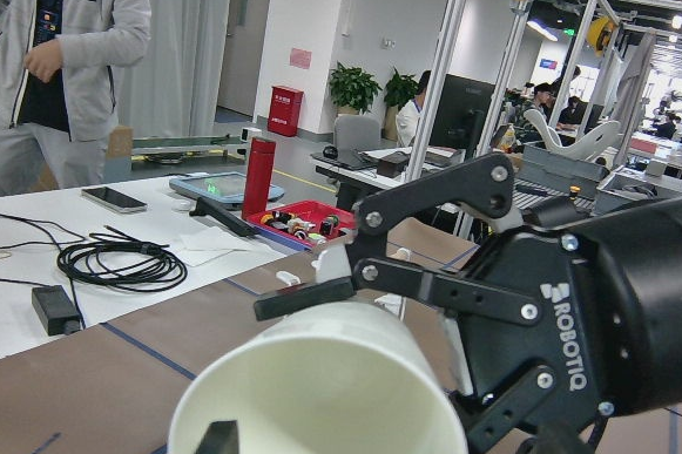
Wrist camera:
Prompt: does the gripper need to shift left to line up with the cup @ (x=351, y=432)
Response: Yes.

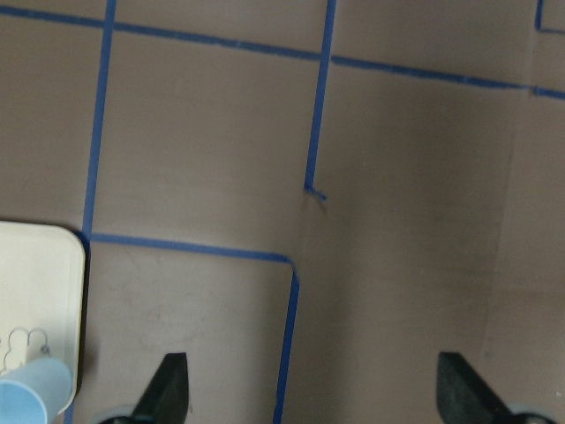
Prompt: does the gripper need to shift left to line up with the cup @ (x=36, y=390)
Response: Yes.

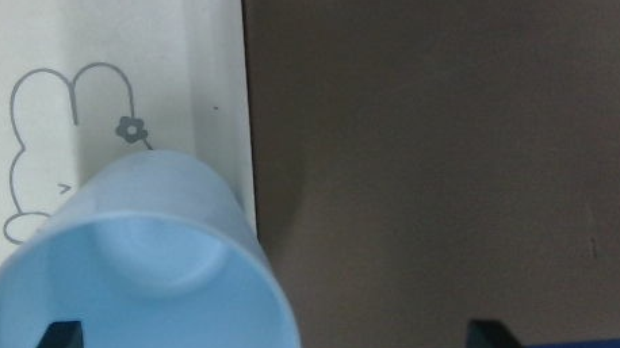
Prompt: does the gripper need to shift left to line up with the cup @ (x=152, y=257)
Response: Yes.

